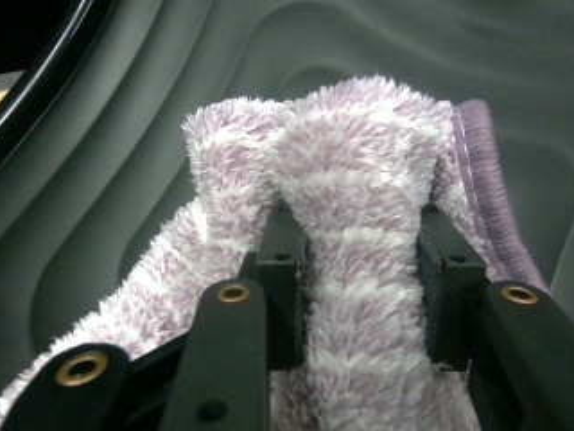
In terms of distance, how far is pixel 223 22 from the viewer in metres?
0.14

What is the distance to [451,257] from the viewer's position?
0.265 feet

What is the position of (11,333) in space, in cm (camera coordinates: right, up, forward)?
(-8.9, -3.8, 13.2)

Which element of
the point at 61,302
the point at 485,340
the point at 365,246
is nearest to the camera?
the point at 485,340

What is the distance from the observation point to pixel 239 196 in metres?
0.12

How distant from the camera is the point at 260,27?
0.14 meters

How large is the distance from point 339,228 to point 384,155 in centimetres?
2.2

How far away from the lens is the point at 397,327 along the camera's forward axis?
8.5cm

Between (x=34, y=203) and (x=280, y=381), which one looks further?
(x=34, y=203)

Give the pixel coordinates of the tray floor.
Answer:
[562,108]

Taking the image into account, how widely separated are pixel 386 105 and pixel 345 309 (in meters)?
0.06

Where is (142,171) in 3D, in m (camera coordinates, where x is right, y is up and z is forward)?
(-0.050, 0.015, 0.141)

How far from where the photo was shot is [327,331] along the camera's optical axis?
0.285 ft

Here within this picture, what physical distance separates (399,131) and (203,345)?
0.07 m

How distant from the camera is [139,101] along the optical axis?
143 mm

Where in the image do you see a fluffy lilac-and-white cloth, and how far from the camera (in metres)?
(356, 153), 0.097 metres

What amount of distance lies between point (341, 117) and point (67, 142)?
0.10 meters

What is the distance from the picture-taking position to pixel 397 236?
9.2 centimetres

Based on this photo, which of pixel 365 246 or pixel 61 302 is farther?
pixel 61 302
